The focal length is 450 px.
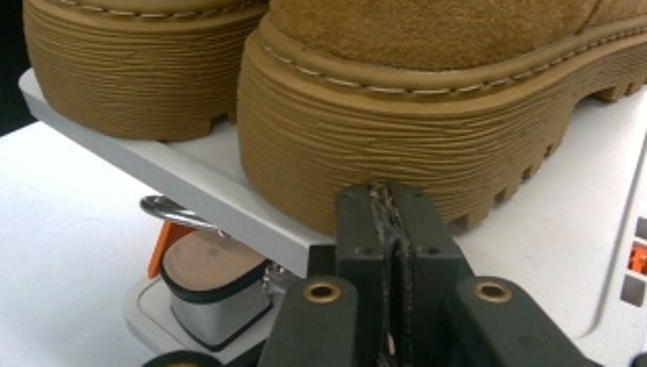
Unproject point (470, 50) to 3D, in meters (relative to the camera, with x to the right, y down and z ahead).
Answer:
(0.034, -0.031, 0.103)

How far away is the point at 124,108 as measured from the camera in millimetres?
147

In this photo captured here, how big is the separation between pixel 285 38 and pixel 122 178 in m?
0.345

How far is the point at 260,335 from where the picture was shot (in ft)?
0.920

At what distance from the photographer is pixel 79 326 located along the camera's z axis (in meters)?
0.294

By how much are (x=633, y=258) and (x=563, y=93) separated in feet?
0.161

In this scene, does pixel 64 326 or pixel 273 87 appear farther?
pixel 64 326

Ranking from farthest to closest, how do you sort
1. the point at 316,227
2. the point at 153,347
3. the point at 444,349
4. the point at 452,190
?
the point at 153,347 → the point at 316,227 → the point at 452,190 → the point at 444,349

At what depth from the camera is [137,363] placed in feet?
0.897

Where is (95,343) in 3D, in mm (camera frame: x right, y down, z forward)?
(-143, 101, 284)

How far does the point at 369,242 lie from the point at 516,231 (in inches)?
2.07

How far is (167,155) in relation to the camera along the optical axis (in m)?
0.149

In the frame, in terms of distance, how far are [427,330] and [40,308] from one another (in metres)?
0.314

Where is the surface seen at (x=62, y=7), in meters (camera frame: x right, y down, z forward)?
(-0.079, -0.054, 0.140)

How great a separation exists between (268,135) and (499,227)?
0.208 ft

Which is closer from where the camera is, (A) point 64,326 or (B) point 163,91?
(B) point 163,91

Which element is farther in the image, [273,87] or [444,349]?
[273,87]

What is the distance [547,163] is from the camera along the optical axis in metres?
0.150

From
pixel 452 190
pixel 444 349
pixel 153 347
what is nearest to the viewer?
pixel 444 349

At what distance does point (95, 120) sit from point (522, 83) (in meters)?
0.133

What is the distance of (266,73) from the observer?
0.374ft

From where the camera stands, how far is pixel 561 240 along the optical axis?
0.397ft

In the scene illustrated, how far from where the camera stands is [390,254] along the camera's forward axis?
0.257 ft
